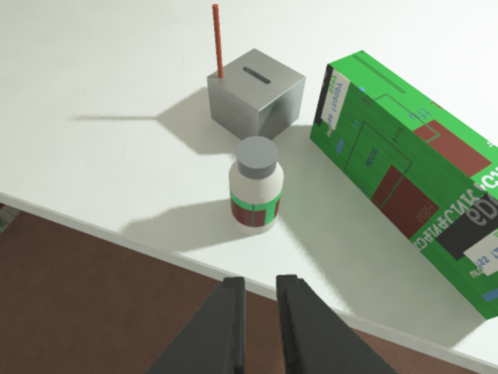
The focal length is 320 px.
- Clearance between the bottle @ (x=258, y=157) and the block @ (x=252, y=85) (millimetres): 55
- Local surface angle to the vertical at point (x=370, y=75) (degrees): 90
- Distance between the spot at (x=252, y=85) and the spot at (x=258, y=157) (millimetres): 123
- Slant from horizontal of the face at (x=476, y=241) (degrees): 90
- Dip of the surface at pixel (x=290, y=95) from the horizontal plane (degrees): 89
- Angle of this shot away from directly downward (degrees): 34
